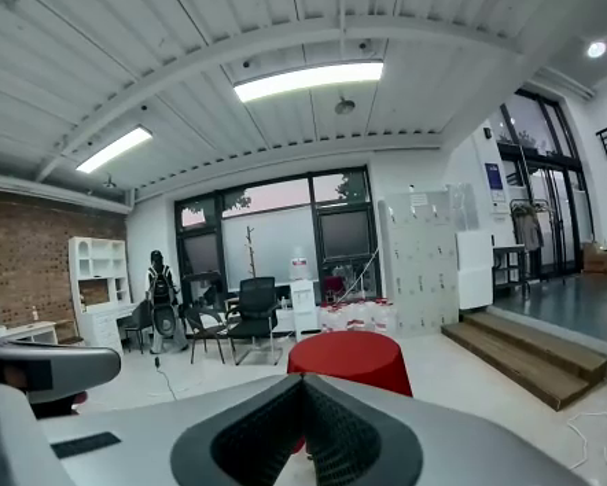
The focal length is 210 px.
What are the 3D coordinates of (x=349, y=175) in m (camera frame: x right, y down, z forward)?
(0.734, -1.110, 3.298)

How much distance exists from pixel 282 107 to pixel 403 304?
270.2cm

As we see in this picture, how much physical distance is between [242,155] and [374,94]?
203.5 centimetres

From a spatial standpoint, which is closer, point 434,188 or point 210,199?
point 434,188

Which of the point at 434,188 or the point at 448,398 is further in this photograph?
the point at 434,188

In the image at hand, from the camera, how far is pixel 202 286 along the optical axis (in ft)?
11.291

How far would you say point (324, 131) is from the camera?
276.4cm

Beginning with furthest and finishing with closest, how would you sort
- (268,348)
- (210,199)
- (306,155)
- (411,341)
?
(210,199), (306,155), (268,348), (411,341)

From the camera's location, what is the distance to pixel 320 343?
93.5cm

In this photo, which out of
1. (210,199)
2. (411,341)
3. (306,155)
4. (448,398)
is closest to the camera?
(448,398)

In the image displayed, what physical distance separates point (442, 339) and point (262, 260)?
2.771 m

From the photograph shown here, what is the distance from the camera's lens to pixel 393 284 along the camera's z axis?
2.324m

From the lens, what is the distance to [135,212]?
3.417 metres

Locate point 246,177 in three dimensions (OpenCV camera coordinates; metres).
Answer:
(-0.914, -1.068, 3.294)

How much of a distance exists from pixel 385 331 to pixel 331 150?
256.5cm

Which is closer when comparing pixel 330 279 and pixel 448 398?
pixel 448 398

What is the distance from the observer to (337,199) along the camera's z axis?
3.281m

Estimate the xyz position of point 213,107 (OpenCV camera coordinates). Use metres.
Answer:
(-0.967, -1.502, 2.026)

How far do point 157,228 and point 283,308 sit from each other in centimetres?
265.8

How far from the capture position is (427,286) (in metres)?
2.251

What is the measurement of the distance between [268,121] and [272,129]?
0.574ft

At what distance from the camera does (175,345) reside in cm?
259.1

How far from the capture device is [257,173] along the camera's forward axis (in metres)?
3.211
